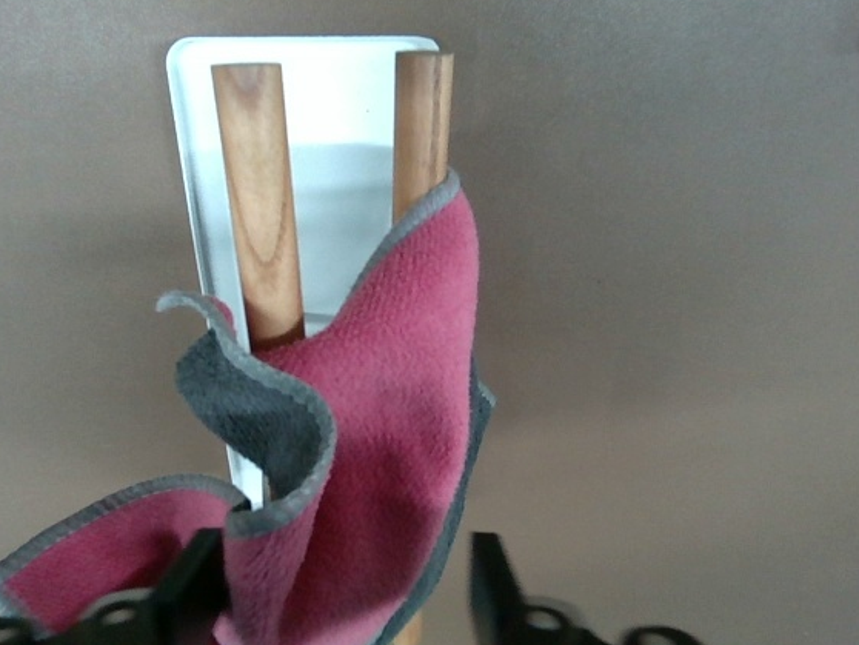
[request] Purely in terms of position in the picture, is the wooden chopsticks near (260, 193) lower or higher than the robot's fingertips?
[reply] higher
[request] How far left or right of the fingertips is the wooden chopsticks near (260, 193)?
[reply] 1.7 cm to the left
